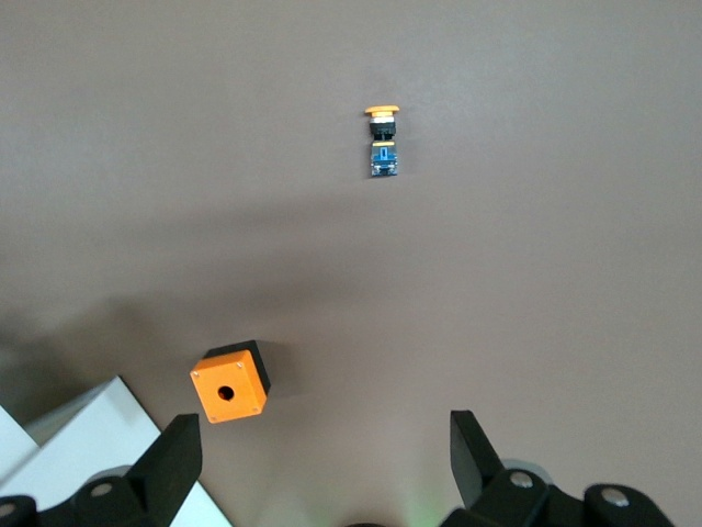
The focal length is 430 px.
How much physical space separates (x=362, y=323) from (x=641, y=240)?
366 mm

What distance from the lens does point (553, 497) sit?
10.2cm

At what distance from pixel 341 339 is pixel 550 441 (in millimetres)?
340

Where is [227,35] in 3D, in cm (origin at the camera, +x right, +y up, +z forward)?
(-14.3, 26.0, 47.8)

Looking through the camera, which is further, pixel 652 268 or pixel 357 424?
pixel 357 424

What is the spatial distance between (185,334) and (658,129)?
0.65 metres

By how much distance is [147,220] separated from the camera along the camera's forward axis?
1.777 feet

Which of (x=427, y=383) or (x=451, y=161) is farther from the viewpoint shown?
(x=427, y=383)

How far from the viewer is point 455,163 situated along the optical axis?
50.7 cm

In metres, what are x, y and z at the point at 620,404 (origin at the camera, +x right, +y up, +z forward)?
(0.374, -0.195, 0.590)

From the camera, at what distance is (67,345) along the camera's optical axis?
59.6cm

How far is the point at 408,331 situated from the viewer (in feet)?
1.87

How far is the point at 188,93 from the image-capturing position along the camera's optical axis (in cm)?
49.7

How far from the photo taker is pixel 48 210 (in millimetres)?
542

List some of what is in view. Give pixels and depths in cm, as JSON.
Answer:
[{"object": "orange cube", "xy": [228, 383], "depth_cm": 53.6}]

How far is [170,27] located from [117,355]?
1.421ft

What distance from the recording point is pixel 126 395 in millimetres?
596
